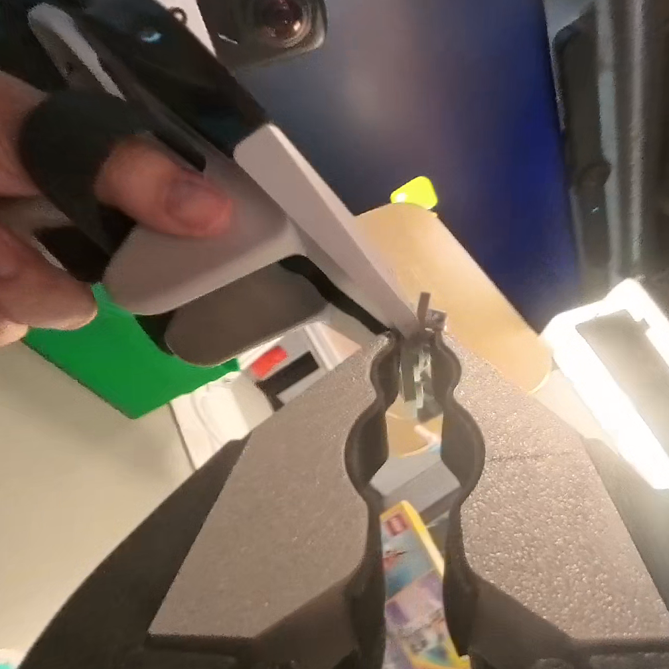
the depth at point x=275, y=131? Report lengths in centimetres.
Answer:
14.7 centimetres
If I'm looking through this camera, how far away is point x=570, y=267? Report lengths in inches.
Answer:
85.8 inches
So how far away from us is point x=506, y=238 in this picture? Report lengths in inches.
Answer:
77.8 inches
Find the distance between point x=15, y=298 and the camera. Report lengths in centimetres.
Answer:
16.9 centimetres
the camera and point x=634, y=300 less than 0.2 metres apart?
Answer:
No
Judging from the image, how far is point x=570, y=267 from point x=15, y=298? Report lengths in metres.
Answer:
2.316 metres
